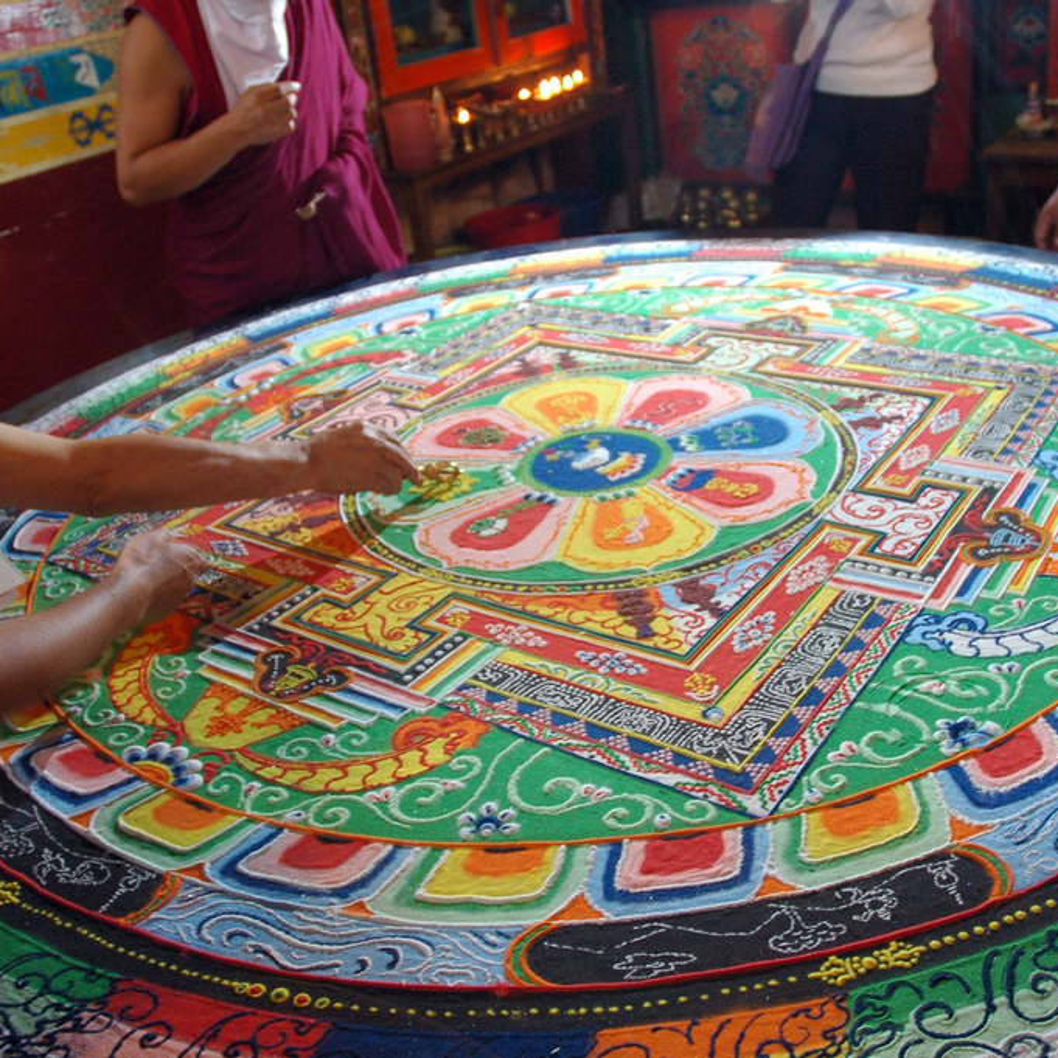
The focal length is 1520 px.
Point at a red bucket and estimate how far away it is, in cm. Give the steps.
Position in the image: (516, 224)
Edge pixels: (468, 232), (561, 218)
Size in the image = √((561 − 468)² + (232 − 218)²) = 94 px
Actual size ≈ 25.9 cm
Distance = focal length × actual size / size in the image = 1520 × 25.9 / 94 = 418.8 cm
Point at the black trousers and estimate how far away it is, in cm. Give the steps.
Position in the image: (859, 153)
Edge pixels: (772, 212), (931, 118)
Size in the image = √((931 − 772)² + (212 − 118)²) = 185 px
Actual size ≈ 41.3 cm
Distance = focal length × actual size / size in the image = 1520 × 41.3 / 185 = 339.3 cm
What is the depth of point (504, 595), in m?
1.504
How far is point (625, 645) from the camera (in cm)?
140.5
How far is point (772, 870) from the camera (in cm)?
115.3
